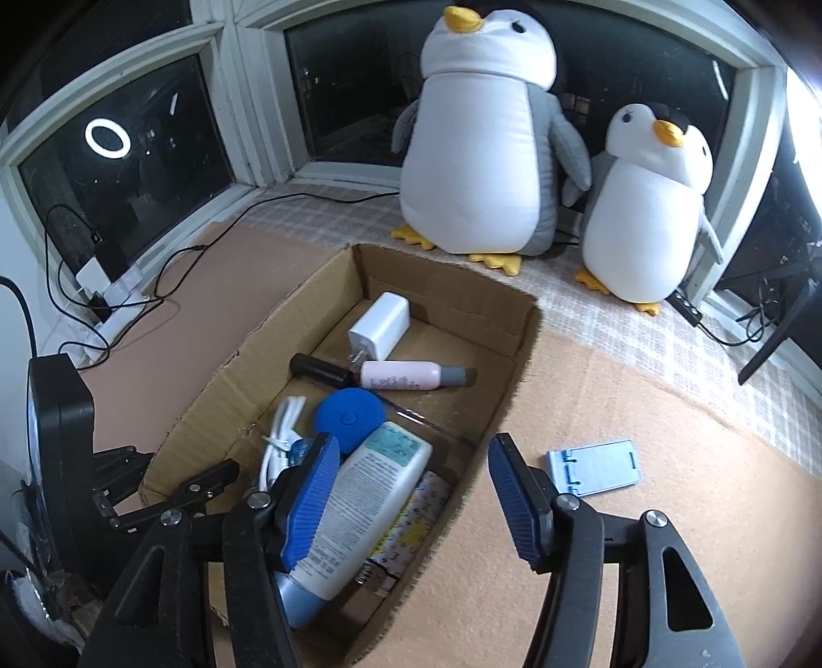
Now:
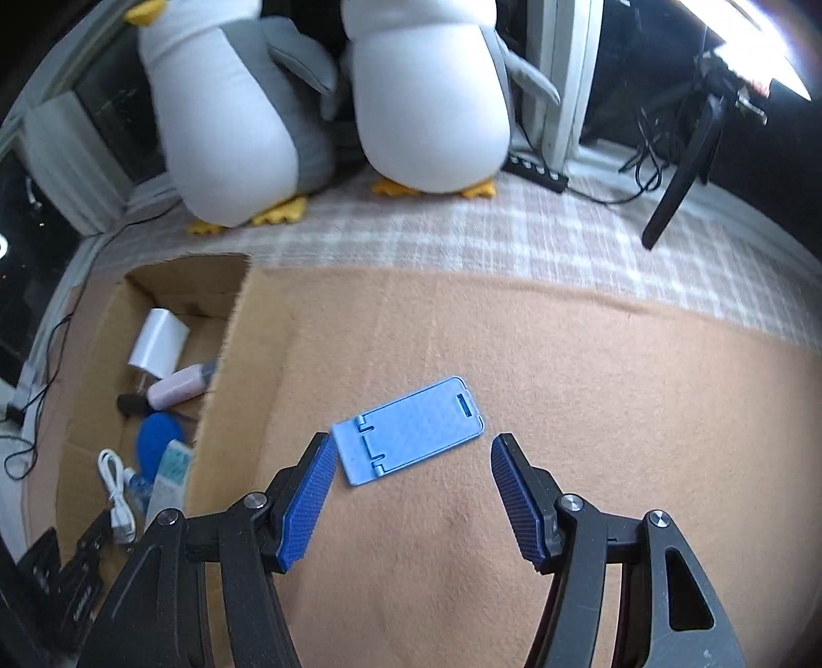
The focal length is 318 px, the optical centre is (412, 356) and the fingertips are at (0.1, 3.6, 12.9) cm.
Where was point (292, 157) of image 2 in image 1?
[532, 223]
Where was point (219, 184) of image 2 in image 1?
[467, 214]
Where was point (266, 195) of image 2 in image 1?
[497, 243]
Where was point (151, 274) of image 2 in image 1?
[391, 259]
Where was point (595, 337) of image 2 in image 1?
[703, 437]
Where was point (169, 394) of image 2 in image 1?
[395, 378]
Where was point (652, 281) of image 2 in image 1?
[739, 409]
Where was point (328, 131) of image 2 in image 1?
[558, 212]
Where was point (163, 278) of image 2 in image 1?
[405, 270]
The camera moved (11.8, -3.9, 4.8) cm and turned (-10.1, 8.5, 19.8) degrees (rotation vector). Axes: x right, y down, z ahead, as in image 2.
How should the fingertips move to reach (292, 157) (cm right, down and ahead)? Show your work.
Same point in image 1: (532, 223)
Lens distortion: too large to triangulate
Estimated depth ≈ 20.8 cm
Right of the camera ≈ -9.8 cm
Down from the camera ≈ -16.2 cm
From the fingertips = (right, down, depth) - fingertips = (-9.8, -16.2, 20.8) - (0.1, 3.6, 12.9) = (-9.9, -19.8, 7.9) cm
Between the fingers? no
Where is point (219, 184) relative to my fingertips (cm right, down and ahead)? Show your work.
Same point in image 1: (467, 214)
Lens distortion: too large to triangulate
Estimated depth ≈ 19.8 cm
Right of the camera ≈ -16.0 cm
Down from the camera ≈ -14.3 cm
From the fingertips = (right, down, depth) - fingertips = (-16.0, -14.3, 19.8) - (0.1, 3.6, 12.9) = (-16.1, -17.9, 6.9) cm
Between the fingers? no
